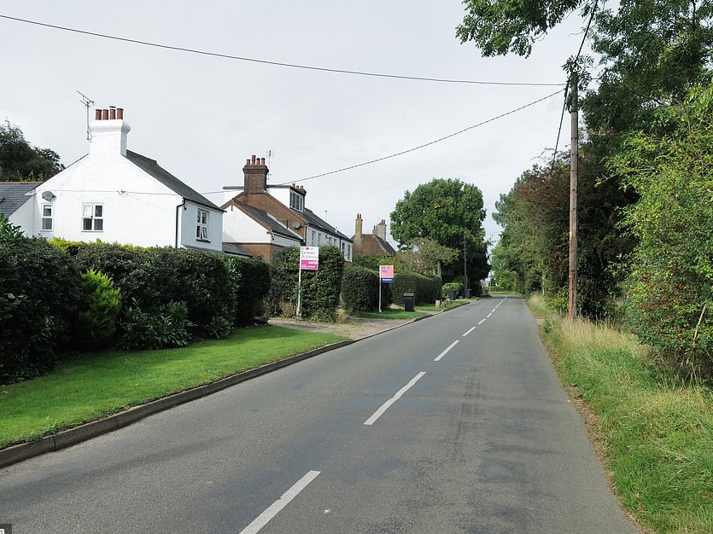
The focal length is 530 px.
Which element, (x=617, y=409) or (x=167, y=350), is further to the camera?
(x=167, y=350)

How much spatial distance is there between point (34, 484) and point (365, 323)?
67.1 feet

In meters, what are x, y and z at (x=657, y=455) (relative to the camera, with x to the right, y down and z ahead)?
(2.86, 1.79, 5.00)

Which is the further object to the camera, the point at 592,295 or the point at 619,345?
the point at 592,295

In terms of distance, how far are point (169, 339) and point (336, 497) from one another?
9497mm

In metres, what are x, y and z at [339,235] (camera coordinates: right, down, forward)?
(-1.88, -3.41, 57.68)

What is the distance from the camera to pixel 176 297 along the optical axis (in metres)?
13.9

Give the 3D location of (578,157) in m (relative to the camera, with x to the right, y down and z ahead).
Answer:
(7.53, -3.72, 17.86)

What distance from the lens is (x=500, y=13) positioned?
37.6 ft

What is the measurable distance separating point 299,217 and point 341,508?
143ft

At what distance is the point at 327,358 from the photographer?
13447 millimetres

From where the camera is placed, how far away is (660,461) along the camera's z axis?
4.84m

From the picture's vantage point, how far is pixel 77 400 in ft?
24.7

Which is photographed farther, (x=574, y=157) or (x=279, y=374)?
(x=574, y=157)

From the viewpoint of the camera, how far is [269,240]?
1587 inches

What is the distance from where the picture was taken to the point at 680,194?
7490 mm

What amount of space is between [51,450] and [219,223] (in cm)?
3027

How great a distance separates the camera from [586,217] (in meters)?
17.7

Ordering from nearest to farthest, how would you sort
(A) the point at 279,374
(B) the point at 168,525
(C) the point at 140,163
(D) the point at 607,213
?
(B) the point at 168,525 → (A) the point at 279,374 → (D) the point at 607,213 → (C) the point at 140,163

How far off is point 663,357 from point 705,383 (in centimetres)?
101

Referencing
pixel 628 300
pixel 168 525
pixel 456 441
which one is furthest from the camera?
pixel 628 300

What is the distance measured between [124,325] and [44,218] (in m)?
23.6

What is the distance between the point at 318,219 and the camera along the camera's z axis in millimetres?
57774
